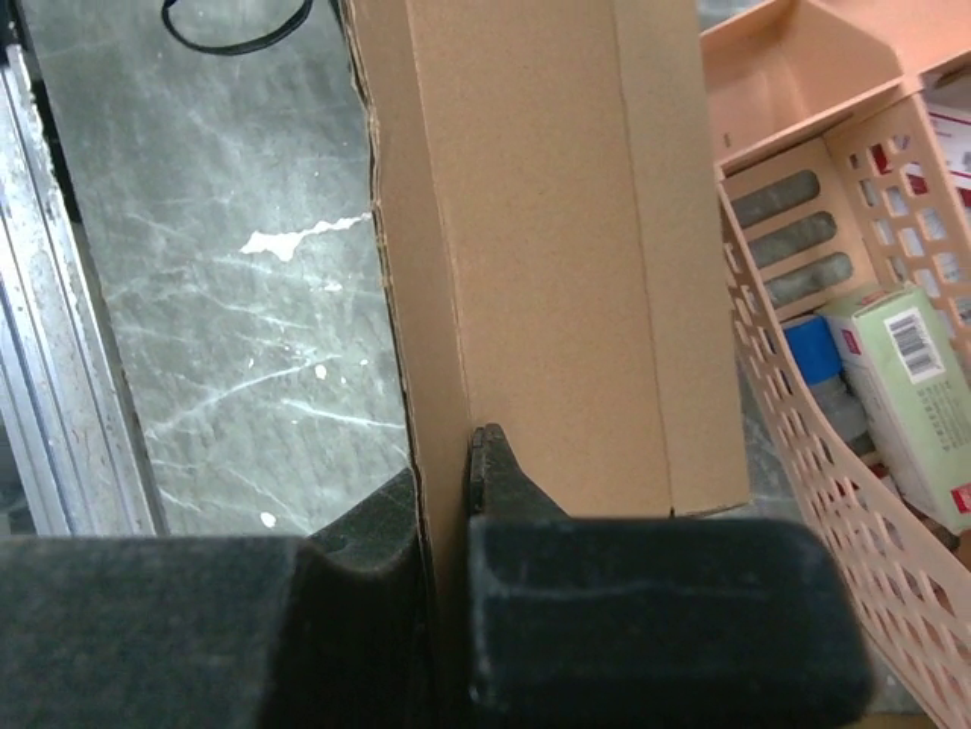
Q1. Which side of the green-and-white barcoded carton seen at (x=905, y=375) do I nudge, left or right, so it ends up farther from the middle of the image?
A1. Left.

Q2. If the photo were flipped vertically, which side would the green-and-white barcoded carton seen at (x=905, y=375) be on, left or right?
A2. Right.

